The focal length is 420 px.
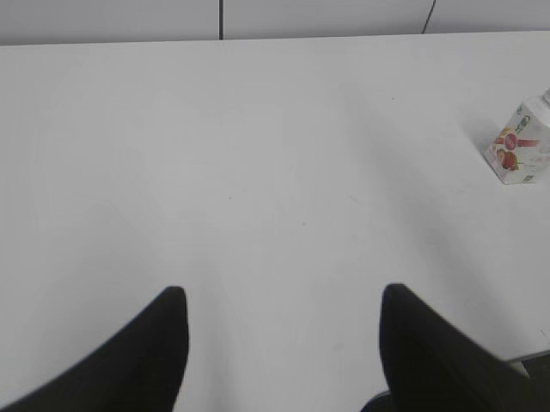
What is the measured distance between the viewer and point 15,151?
1.492 ft

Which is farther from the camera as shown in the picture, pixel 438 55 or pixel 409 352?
pixel 438 55

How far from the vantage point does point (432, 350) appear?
85 mm

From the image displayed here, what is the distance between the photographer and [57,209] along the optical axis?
0.411 metres

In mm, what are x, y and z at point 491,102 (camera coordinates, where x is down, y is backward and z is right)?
(-127, -587, 296)

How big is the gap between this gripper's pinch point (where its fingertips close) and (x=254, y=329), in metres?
0.246

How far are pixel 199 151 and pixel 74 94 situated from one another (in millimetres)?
184

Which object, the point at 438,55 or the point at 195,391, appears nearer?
the point at 195,391

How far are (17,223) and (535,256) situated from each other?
0.495m

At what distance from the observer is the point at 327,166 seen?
18.90 inches

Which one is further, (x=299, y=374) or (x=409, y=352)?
(x=299, y=374)

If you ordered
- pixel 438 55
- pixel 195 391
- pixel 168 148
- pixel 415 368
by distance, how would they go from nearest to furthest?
1. pixel 415 368
2. pixel 195 391
3. pixel 168 148
4. pixel 438 55

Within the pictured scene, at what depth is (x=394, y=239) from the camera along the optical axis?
0.420 meters

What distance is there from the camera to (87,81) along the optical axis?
54.4 centimetres

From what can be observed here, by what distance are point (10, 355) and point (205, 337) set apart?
0.146 metres

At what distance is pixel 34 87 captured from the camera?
1.732 ft

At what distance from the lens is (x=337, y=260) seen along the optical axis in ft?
1.306

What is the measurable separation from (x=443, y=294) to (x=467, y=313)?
0.024 metres

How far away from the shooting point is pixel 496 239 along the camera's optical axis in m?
0.426

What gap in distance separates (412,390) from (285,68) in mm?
557

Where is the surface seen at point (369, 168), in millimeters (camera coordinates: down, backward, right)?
(-29, -485, 106)

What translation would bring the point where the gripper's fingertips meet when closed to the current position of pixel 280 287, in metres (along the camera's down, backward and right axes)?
(0.051, -0.257, 0.000)

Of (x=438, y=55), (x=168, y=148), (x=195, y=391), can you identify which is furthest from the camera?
(x=438, y=55)

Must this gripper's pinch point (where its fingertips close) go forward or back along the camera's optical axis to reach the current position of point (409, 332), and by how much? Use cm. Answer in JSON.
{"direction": "back", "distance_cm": 2.4}

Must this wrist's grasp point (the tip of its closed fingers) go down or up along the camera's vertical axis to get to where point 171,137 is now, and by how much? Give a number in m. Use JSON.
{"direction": "up", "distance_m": 0.098}

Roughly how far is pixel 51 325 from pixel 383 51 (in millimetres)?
569

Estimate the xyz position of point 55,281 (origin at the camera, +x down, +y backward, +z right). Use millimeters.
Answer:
(74, -364, -190)
